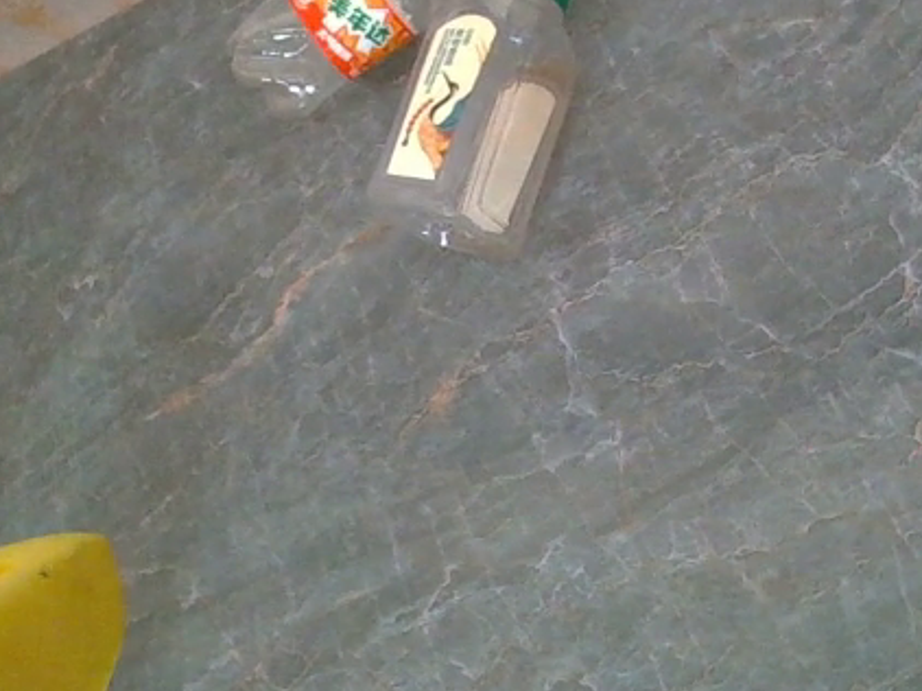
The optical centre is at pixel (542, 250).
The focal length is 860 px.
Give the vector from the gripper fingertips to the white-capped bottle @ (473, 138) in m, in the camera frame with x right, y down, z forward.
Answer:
(-0.029, -0.081, 0.257)
